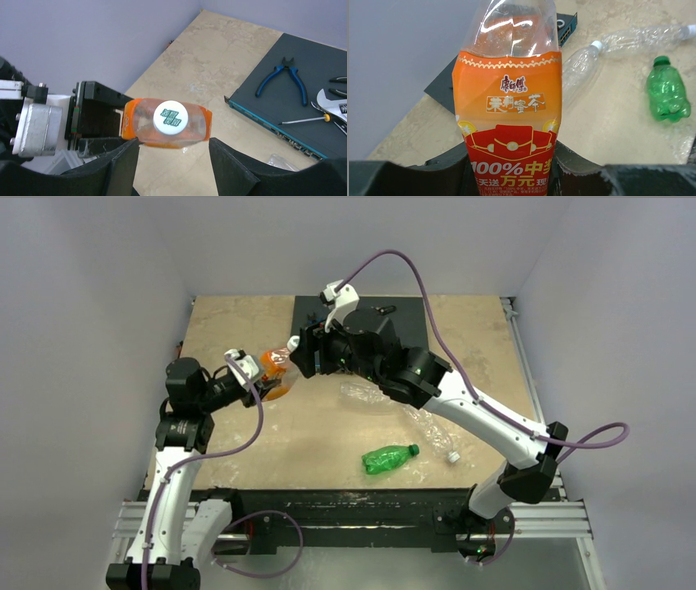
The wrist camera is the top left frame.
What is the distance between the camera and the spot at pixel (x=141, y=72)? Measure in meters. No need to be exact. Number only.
0.75
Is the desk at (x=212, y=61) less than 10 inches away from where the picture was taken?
no
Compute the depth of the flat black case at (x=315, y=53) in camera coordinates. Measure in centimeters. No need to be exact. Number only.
48
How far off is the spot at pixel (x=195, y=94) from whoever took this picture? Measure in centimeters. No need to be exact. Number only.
60
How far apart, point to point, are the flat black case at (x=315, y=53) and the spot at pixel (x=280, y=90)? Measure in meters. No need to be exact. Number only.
0.15
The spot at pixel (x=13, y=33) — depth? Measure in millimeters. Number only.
418
